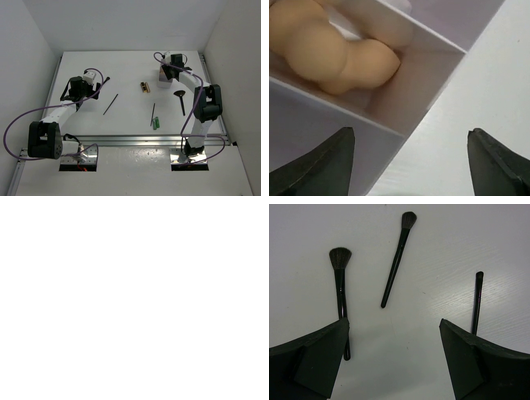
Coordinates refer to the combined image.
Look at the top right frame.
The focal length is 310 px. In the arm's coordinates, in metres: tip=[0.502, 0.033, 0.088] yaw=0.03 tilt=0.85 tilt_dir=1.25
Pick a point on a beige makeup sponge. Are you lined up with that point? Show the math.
Beige makeup sponge: at (321, 50)
Going straight down, the gripper lands at: (397, 126)
Error right in the picture ≈ -0.038 m
Error up in the picture ≈ 0.041 m
Picture right, in the arm's axes = (cos(yaw), sin(yaw)) = (cos(0.03), sin(0.03)) = (1.000, 0.030)
Picture up, in the arm's axes = (-sin(yaw), cos(yaw)) = (-0.030, 1.000)
Move = error right * picture right + error up * picture up = -0.038 * (1.000, 0.030) + 0.041 * (-0.030, 1.000) = (-0.039, 0.040) m
Goal = tip + move = (0.502, 0.033) + (-0.039, 0.040) = (0.463, 0.073) m
Distance to move = sqrt((-0.039)^2 + 0.040^2) = 0.056 m
Lined up (within 0.02 m)? 0.056 >= 0.02, so no
